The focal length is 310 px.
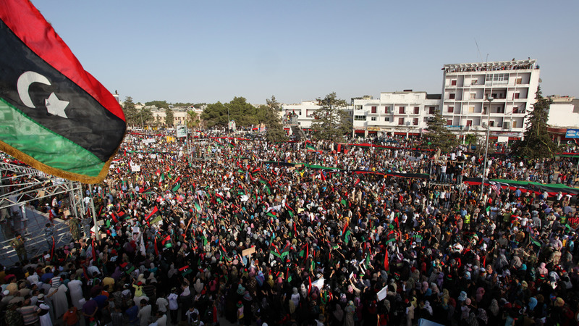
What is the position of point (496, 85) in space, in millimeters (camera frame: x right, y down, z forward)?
(28477, -10685, 42062)

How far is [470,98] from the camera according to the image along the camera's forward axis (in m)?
43.9

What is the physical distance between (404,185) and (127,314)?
15.4 meters

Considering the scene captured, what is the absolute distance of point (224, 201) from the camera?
14859 millimetres

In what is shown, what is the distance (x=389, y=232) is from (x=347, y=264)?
2.56 meters

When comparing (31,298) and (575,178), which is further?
(575,178)

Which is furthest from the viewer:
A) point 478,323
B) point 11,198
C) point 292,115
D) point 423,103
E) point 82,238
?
point 292,115

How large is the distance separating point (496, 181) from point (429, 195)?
340 cm

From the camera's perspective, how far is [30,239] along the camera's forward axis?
11.3 meters

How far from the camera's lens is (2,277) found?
7.71 metres

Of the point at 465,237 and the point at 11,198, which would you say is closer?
the point at 465,237

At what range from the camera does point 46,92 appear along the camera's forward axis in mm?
4555

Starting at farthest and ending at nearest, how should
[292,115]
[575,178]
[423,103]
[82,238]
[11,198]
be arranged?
1. [292,115]
2. [423,103]
3. [575,178]
4. [11,198]
5. [82,238]

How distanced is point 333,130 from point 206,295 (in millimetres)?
34240

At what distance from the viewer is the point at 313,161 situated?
26641mm

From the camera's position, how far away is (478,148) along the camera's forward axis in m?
32.4

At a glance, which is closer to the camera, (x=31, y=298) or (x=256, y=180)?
(x=31, y=298)

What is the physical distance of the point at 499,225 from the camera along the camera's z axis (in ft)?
42.1

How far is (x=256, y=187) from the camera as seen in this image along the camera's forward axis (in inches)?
699

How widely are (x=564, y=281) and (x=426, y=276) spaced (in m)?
3.14

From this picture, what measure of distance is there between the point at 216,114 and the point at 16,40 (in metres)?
69.2

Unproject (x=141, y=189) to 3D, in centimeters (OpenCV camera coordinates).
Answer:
(-833, 149, 1723)

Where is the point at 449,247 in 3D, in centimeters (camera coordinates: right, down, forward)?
(500, 264, 960)
